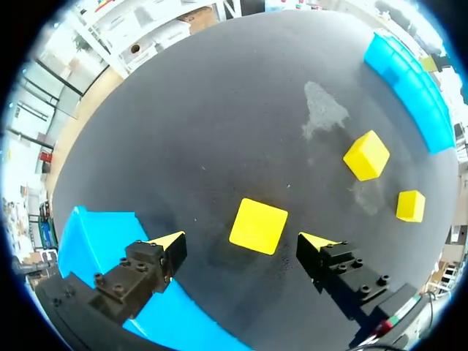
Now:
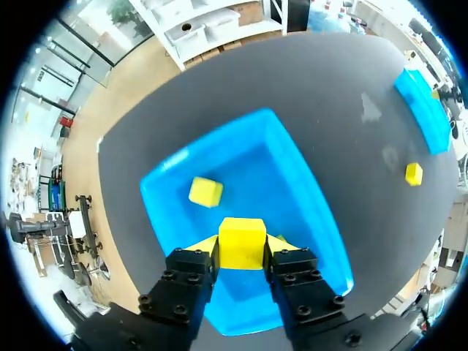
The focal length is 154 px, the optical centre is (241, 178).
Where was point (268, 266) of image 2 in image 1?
on the gripper
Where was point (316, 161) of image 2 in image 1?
[203, 243]
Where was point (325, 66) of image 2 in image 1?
[236, 59]
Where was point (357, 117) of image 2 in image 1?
[292, 133]
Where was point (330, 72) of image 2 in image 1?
[244, 64]
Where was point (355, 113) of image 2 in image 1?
[287, 127]
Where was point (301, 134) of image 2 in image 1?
[175, 199]
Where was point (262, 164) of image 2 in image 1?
hidden
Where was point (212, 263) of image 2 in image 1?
on the gripper
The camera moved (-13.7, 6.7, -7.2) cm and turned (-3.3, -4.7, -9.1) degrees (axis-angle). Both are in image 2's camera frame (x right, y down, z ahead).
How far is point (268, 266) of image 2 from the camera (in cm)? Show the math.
In image 1: it moves with the camera, so can't triangulate
Depth by eye ≈ 9.5 cm
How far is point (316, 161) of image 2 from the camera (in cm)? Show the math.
In image 1: (203, 243)
Lens distortion: too large to triangulate
Depth by eye ≈ 19.8 cm
